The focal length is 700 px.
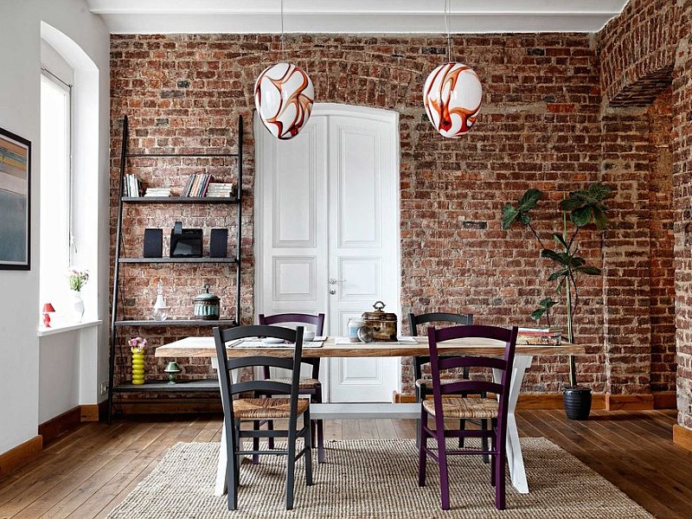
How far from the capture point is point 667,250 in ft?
20.8

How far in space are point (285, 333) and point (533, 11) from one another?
12.8 feet

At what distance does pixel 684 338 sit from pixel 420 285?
2147 mm

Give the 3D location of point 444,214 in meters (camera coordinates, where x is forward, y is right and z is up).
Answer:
(6.14, 0.86, 0.40)

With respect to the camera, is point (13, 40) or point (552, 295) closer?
point (13, 40)

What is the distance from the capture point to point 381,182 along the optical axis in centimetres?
639

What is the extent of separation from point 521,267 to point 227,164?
274 centimetres

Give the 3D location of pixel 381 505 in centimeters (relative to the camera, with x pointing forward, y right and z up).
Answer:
(357, 18, -126)

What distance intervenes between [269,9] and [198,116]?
3.66 ft

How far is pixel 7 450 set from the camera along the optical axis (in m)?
4.24

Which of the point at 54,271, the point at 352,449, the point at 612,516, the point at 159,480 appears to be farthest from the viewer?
the point at 54,271

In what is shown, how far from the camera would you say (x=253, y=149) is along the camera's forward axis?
619 cm

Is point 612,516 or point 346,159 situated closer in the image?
point 612,516

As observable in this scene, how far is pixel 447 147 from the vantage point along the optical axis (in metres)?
6.16

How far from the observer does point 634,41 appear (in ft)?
18.0

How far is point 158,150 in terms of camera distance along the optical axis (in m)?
6.16

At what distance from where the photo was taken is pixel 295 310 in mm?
6315

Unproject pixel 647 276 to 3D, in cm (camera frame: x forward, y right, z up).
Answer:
(608, 264, -15)

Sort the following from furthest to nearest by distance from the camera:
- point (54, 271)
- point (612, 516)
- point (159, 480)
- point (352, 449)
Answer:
1. point (54, 271)
2. point (352, 449)
3. point (159, 480)
4. point (612, 516)

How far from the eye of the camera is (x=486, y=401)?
3800 mm

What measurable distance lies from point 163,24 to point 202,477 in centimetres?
390

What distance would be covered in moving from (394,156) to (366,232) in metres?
0.74

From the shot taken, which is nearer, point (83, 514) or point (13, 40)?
point (83, 514)
